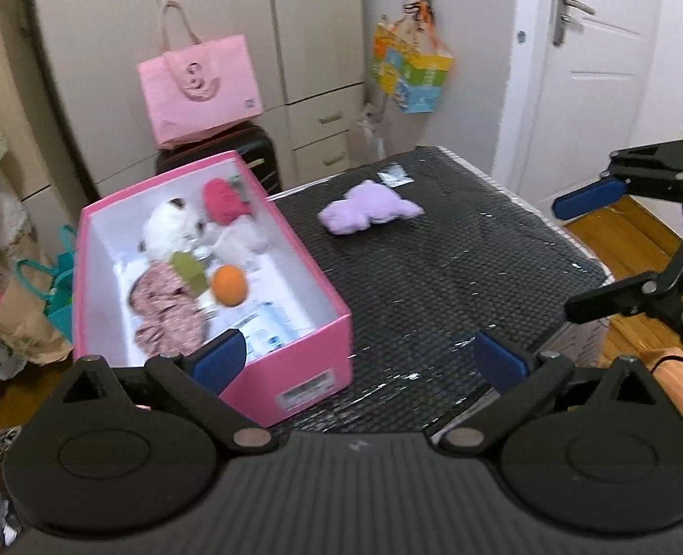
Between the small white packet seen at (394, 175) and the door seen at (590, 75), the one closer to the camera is the small white packet.
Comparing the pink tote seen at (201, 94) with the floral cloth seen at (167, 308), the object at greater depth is the pink tote.
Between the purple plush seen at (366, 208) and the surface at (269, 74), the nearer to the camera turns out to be the purple plush seen at (366, 208).
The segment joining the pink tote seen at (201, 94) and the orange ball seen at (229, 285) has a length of 739 mm.
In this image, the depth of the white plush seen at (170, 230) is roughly 371 mm.
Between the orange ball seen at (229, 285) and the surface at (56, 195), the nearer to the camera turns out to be the orange ball seen at (229, 285).
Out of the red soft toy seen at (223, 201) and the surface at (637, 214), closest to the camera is the red soft toy seen at (223, 201).
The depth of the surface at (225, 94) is 872 mm.
